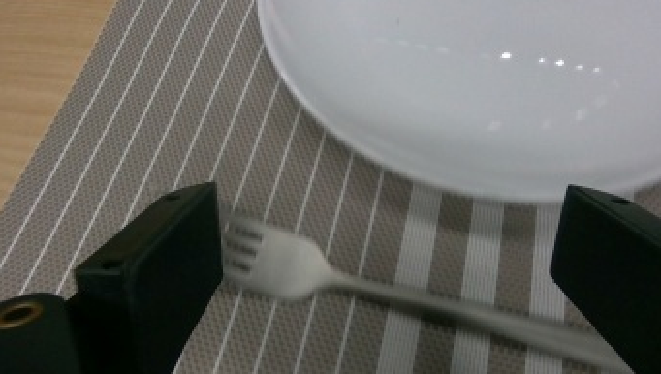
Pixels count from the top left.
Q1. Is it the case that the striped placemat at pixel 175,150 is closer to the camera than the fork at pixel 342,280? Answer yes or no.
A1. no

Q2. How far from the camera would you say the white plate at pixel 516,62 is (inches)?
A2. 6.7 in

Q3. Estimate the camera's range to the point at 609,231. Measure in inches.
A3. 3.1 in

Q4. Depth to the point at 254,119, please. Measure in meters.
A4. 0.174 m

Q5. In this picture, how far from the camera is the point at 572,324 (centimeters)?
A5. 13.2 cm

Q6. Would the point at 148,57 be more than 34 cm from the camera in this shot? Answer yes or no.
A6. no

